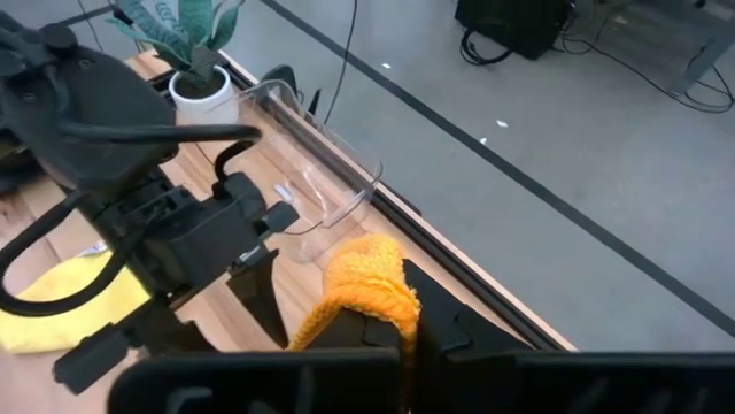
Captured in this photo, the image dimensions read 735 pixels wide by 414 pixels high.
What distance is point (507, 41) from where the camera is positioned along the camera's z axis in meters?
2.297

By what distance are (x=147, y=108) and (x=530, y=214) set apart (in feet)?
5.617

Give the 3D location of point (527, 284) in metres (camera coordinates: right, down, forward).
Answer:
(0.647, 0.303, 1.485)

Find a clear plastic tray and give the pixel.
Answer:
(323,190)

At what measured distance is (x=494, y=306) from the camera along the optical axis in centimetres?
51.1

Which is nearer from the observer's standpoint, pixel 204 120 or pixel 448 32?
pixel 204 120

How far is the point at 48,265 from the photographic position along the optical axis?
50.9 cm

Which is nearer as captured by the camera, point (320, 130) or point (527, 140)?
point (320, 130)

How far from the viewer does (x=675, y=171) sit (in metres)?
1.877

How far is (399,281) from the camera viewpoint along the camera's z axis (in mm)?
87

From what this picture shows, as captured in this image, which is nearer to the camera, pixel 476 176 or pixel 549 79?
pixel 476 176

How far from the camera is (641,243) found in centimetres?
162.6

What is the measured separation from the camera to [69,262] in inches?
19.74

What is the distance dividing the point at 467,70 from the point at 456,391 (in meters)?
2.397

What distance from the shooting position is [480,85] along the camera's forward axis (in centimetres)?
215.0

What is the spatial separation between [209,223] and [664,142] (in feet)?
8.153

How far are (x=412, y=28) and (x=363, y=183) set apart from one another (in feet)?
7.195

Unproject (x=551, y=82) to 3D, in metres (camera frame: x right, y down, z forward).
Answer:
(1.112, -0.757, 2.213)
